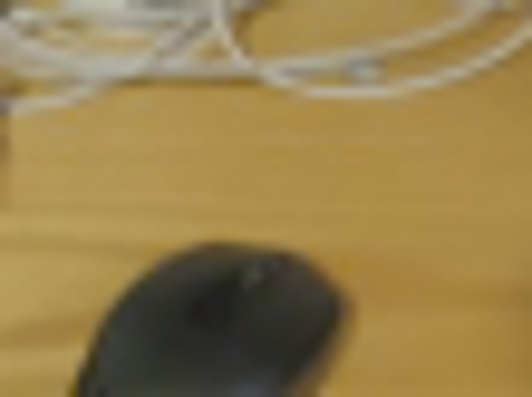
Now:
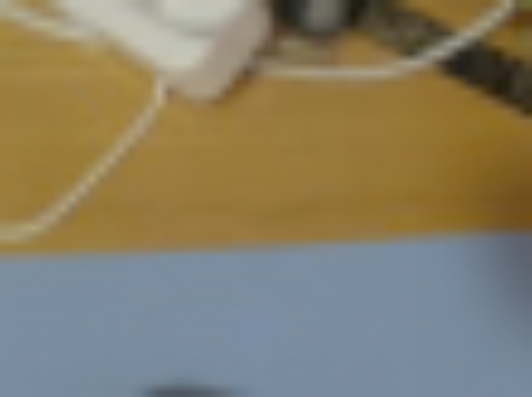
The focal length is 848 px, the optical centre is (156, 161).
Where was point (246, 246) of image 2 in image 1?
out of view
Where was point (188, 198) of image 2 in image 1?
out of view
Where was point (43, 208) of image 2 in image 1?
out of view
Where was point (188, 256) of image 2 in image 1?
out of view
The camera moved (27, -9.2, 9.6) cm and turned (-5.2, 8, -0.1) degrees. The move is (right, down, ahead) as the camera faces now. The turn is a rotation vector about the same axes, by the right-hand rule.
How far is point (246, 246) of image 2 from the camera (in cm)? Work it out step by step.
Same point in image 1: out of view, so can't triangulate
Depth by eye ≈ 25.4 cm
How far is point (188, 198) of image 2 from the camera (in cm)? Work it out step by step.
Same point in image 1: out of view, so can't triangulate
Depth by eye ≈ 26.5 cm
